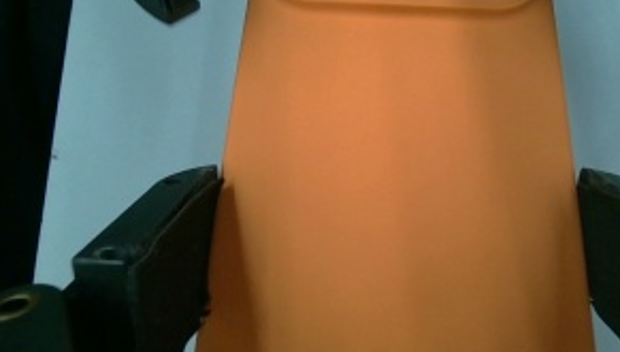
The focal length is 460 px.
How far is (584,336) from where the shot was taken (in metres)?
0.075

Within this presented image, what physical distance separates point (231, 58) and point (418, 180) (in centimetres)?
14.5

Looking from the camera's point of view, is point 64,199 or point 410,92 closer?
point 410,92

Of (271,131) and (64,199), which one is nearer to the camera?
(271,131)

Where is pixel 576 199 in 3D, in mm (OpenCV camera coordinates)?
(49, 4, 81)

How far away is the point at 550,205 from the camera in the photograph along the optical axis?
8.1cm

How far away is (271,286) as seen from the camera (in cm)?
8.1

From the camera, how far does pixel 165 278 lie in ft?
0.222

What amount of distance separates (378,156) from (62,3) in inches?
10.75

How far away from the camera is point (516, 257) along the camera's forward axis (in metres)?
0.079

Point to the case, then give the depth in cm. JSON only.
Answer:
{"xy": [399, 167], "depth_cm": 8.5}

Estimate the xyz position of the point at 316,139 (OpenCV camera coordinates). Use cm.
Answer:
(0.1, -0.7, 8.8)

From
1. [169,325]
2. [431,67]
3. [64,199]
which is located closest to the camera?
[169,325]

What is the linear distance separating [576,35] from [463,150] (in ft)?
0.534

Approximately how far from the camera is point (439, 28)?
0.092 metres

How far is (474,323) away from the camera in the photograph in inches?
3.01

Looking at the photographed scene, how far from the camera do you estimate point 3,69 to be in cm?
26.9

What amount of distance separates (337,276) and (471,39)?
5.4 centimetres
